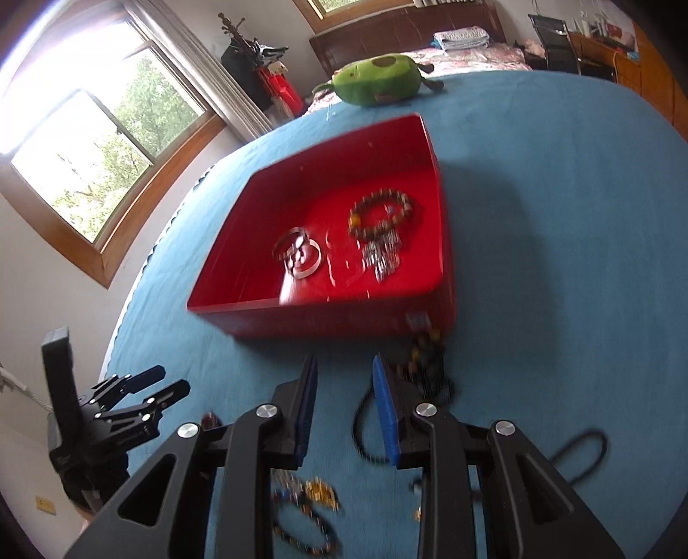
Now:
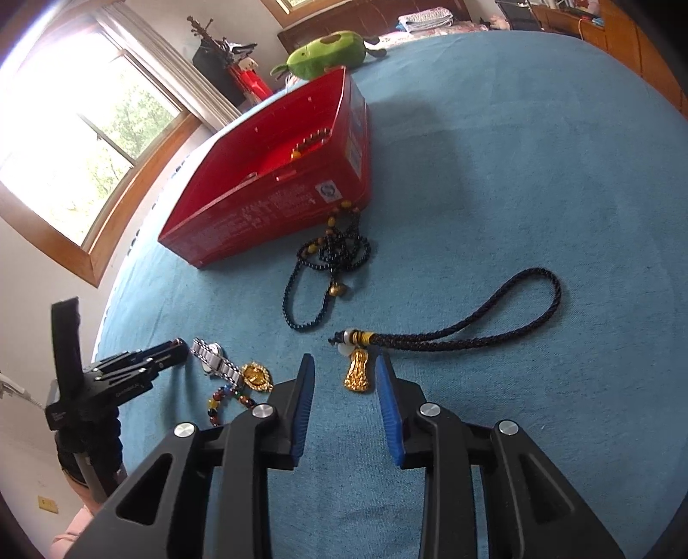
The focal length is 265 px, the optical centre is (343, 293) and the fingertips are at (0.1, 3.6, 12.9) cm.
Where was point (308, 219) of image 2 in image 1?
[383, 335]
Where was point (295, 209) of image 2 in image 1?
[373, 327]
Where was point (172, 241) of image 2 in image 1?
[204, 315]
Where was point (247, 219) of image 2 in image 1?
[309, 323]
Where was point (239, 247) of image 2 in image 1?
[292, 336]
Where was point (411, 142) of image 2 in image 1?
[498, 243]
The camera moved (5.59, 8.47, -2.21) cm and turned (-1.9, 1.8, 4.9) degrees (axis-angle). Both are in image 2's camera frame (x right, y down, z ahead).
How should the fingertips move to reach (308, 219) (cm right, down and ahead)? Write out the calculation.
Same point in image 1: (383, 335)
Lens distortion: small
Without the rotation = (383, 335) rotated by (1.9, -1.8, -4.9) degrees = (377, 323)
Parallax in y = 323 - 219 = 104 px
Pixels from centre = 323 - 293 = 30 px
Depth = (focal length * move down - pixels from centre * move ahead) / parallax = (265 * 8.47 - 30 * (-2.21)) / 104 = (2244.55 - (-66.3)) / 104 = 2310.85 / 104 = 22.2 cm
Right of the camera: about -3.1 cm
Down from the camera: about -6.4 cm
From the fingertips = (right, down, depth) - fingertips = (-3.1, -6.4, 22.2) - (0.1, 3.6, 12.9) = (-3.2, -10.0, 9.3) cm
Between the fingers? no
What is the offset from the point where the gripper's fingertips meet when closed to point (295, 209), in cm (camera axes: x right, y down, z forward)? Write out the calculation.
Same point in image 1: (373, 327)
Lens distortion: small
Without the rotation = (373, 327) rotated by (1.9, -1.8, -4.9) degrees = (367, 316)
Parallax in y = 316 - 209 = 107 px
Pixels from centre = 316 - 293 = 23 px
Depth = (focal length * move down - pixels from centre * move ahead) / parallax = (265 * 8.47 - 23 * (-2.21)) / 107 = (2244.55 - (-50.83)) / 107 = 2295.38 / 107 = 21.5 cm
Right of the camera: about -4.0 cm
Down from the camera: about -7.1 cm
From the fingertips = (right, down, depth) - fingertips = (-4.0, -7.1, 21.5) - (0.1, 3.6, 12.9) = (-4.1, -10.7, 8.6) cm
Between the fingers? no
